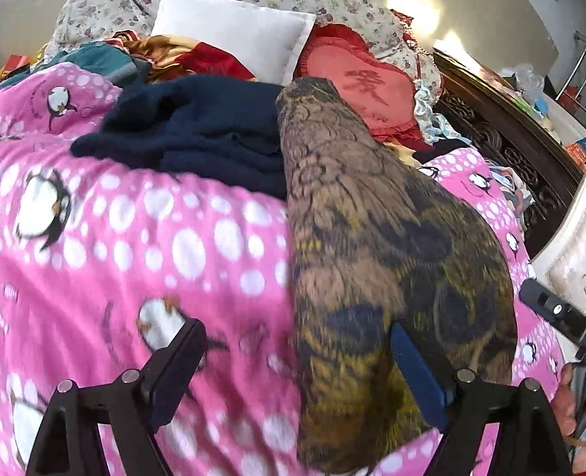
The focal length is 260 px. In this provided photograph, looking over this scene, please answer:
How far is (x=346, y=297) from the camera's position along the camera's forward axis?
110 millimetres

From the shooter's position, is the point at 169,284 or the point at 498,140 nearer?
the point at 169,284

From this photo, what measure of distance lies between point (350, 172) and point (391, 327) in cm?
8.3

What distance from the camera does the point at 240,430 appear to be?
0.112 meters

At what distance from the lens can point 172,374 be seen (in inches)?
2.88

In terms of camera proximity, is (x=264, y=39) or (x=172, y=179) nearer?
(x=172, y=179)

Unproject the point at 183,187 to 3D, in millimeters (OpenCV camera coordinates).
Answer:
(-68, -31, 148)

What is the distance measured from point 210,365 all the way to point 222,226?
7.7 cm

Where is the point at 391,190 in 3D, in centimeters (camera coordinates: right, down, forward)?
(5.7, -2.8, 14.2)

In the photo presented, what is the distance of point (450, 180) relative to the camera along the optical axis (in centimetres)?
42.1

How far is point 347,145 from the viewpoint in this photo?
0.150m

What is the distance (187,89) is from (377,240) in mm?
240

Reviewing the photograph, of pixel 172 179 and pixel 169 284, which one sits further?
pixel 172 179

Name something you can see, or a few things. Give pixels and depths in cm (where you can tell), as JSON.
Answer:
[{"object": "dark navy garment", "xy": [199, 135]}, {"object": "pink penguin bedspread", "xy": [131, 240], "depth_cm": 11.9}, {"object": "white pillow", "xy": [241, 34], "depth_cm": 44.8}]

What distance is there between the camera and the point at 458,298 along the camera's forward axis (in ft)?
0.452

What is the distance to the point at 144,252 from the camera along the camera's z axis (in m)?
0.121

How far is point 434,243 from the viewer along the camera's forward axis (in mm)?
140

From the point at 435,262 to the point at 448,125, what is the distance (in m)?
0.817
